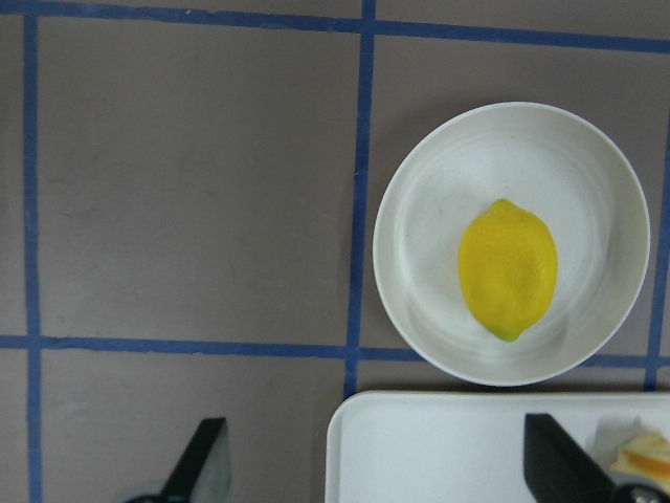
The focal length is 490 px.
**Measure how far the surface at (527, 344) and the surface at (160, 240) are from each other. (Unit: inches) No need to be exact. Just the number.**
11

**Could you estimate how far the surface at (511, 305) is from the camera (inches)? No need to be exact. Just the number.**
12

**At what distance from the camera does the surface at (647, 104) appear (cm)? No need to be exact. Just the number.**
36

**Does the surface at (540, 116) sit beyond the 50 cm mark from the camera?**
No

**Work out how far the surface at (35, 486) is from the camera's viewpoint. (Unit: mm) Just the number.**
377

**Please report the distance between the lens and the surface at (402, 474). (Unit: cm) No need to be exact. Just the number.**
38

